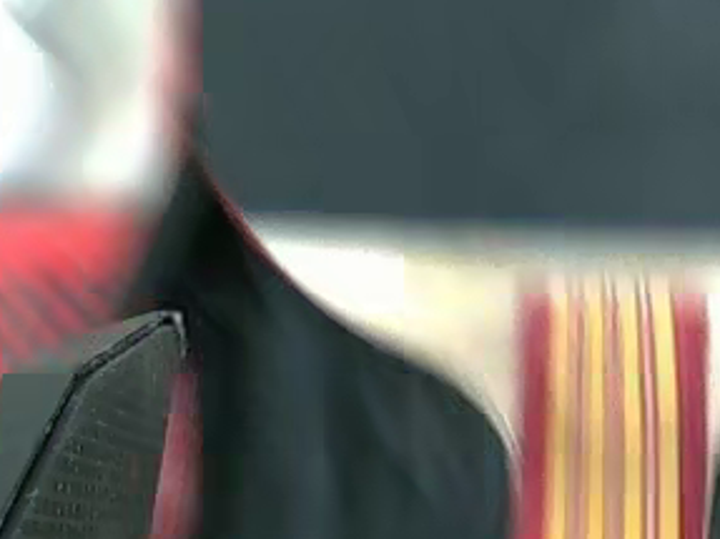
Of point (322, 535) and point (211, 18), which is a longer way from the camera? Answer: point (211, 18)
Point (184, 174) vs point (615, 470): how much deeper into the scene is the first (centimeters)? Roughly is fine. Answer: 4 centimetres
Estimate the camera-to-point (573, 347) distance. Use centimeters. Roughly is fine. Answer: 16 centimetres
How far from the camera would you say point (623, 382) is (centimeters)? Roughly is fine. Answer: 16 centimetres
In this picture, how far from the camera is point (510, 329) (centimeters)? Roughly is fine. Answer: 16 centimetres
